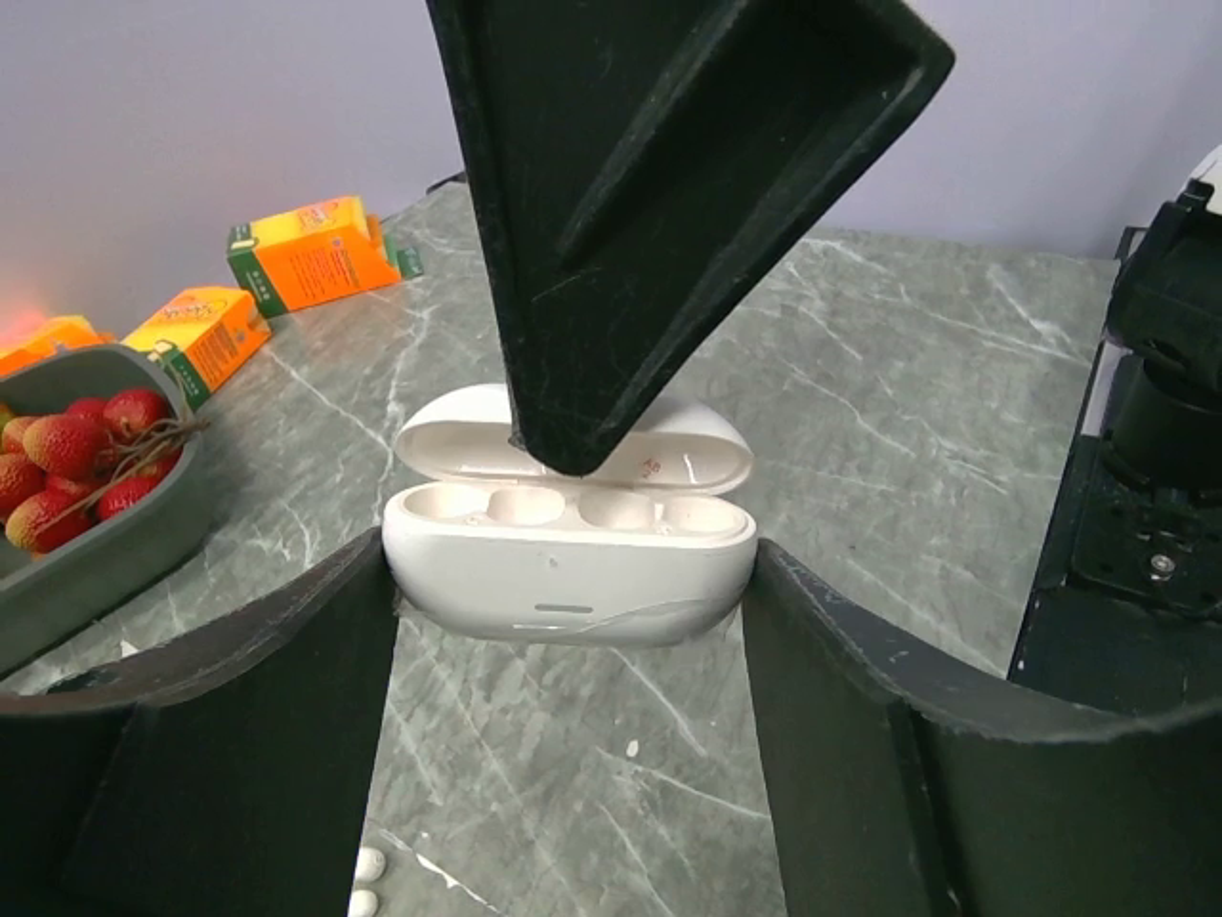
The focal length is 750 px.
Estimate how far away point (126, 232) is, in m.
0.66
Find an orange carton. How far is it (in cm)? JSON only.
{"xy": [319, 253], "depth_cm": 68.0}
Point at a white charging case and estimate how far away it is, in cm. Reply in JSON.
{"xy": [625, 554], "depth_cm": 12.5}
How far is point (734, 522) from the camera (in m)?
0.13
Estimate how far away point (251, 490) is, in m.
0.51
